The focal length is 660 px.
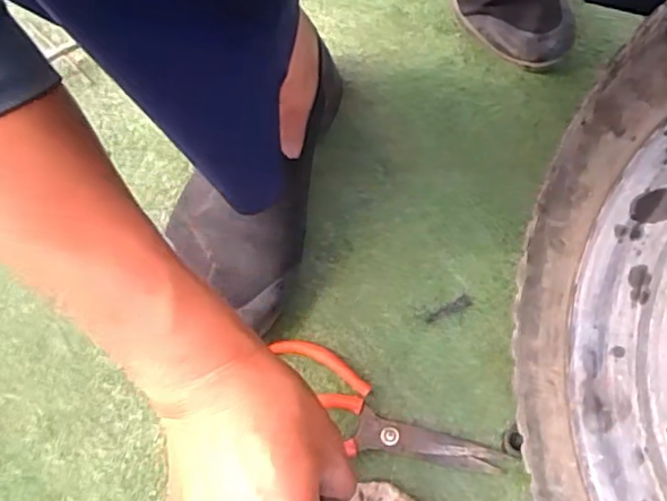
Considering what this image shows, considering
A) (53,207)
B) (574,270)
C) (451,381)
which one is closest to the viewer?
(53,207)

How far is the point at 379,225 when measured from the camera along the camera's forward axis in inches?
20.85

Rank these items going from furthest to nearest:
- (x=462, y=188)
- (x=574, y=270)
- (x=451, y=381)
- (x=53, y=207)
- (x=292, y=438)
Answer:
(x=462, y=188) > (x=451, y=381) > (x=574, y=270) > (x=292, y=438) > (x=53, y=207)

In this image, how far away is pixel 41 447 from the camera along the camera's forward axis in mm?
478

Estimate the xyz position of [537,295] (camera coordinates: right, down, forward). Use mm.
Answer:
(129, 28, 399)

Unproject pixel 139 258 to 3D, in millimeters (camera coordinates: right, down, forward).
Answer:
(-92, 4, 329)

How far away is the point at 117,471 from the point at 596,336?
0.33 meters

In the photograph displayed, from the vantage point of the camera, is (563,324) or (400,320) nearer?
(563,324)

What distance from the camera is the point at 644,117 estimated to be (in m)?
0.33

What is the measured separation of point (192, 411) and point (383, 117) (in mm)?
316

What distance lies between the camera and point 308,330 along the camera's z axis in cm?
49.5

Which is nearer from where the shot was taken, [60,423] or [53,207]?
[53,207]

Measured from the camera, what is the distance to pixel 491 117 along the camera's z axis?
1.831 feet

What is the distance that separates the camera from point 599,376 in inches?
14.92

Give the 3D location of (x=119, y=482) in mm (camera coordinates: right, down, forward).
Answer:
(-143, 158, 464)

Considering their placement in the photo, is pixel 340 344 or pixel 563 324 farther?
pixel 340 344

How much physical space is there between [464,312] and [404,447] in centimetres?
10.9

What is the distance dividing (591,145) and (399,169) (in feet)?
0.67

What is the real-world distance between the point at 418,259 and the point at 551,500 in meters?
0.20

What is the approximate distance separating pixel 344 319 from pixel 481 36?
295 mm

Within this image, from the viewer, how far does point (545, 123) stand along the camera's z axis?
0.56 m

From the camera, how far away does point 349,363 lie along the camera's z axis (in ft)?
1.58

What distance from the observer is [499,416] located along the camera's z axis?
1.524 feet
